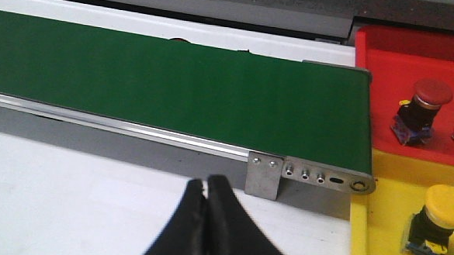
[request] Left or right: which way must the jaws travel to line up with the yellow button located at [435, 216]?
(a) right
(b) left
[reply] a
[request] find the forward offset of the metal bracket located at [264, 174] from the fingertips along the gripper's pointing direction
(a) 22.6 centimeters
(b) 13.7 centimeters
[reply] a
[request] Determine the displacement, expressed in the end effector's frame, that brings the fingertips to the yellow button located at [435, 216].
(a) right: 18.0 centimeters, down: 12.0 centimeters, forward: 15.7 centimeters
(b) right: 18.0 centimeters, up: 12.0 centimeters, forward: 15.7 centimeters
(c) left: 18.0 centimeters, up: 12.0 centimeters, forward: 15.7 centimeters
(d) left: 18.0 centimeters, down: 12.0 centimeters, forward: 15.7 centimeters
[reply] a
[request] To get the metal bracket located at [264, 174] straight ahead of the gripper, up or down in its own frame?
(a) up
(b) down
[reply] b
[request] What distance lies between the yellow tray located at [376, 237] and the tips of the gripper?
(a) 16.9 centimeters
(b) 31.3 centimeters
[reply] b
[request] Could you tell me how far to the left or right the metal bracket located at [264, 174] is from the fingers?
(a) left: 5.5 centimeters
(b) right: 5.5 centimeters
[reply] b
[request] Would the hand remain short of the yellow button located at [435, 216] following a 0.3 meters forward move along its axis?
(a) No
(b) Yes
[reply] a
